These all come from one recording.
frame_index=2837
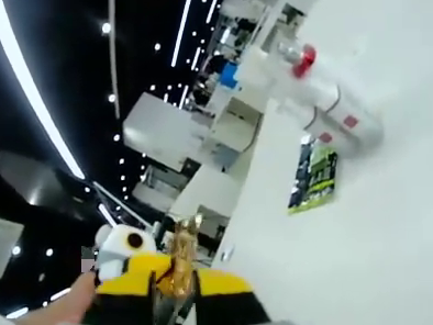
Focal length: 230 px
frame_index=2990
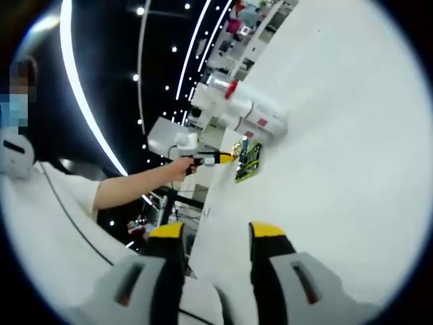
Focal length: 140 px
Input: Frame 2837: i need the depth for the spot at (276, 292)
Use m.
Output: Approx. 0.28 metres.
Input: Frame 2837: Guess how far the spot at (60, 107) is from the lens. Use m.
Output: Approx. 2.67 metres.
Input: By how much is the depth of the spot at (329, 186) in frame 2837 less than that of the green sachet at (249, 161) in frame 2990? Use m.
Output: 0.06 metres.
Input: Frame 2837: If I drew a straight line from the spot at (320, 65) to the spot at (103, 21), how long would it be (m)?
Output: Approx. 3.42 metres.
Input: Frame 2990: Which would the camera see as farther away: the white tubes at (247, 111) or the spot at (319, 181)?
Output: The white tubes at (247, 111).
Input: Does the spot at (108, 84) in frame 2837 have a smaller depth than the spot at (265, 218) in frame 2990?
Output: No.
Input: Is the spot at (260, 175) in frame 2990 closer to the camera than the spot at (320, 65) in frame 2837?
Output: No.
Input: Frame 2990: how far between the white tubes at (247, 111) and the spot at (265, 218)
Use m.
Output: Approx. 0.18 metres.
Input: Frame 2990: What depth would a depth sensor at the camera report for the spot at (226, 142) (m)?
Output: Approx. 0.68 metres.
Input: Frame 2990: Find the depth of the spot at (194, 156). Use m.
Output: Approx. 0.44 metres.
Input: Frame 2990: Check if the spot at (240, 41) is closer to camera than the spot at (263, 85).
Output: No.
